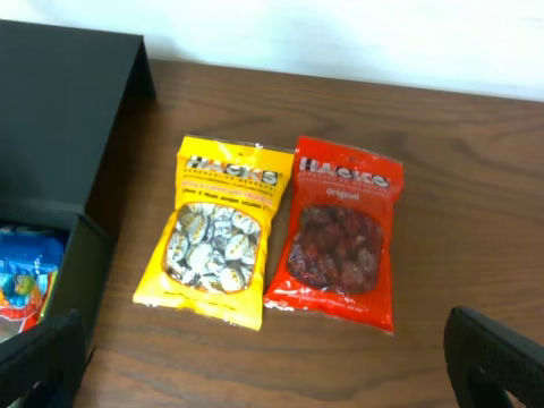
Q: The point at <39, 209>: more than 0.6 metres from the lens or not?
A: No.
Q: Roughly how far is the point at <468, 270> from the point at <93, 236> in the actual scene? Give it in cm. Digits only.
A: 34.3
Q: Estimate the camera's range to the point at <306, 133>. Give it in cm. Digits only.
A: 40.5
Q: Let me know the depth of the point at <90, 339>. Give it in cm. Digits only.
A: 31.2
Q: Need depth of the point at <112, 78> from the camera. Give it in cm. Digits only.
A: 31.8
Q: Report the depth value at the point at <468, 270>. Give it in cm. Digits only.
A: 35.9
